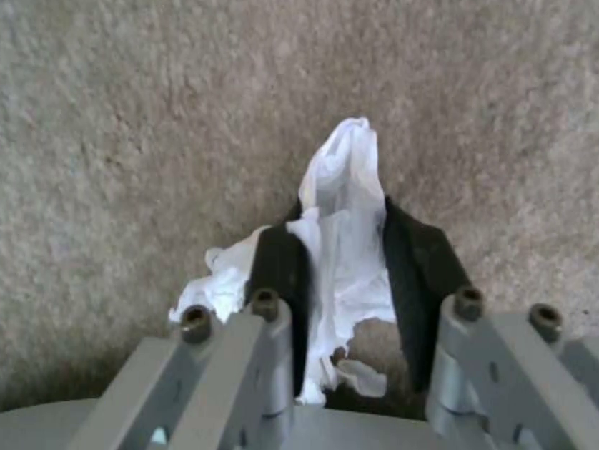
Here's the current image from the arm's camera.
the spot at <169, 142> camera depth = 123 mm
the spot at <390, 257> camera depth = 107 mm
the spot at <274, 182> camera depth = 125 mm
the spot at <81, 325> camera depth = 176 mm
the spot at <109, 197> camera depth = 137 mm
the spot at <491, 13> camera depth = 93 mm
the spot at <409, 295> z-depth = 91 mm
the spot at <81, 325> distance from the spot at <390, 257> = 156 mm
